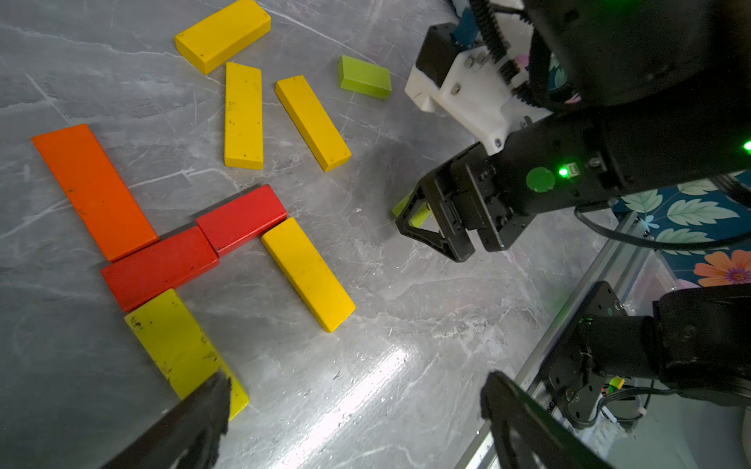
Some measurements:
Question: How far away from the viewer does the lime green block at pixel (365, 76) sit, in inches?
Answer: 11.7 in

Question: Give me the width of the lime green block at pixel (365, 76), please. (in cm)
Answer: 3.6 cm

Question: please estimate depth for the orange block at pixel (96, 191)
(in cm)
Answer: 17.2 cm

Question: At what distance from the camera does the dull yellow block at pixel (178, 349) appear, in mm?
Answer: 167 mm

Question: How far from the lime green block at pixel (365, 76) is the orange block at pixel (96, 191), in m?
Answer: 0.258 m

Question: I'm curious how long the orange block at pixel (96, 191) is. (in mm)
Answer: 90 mm

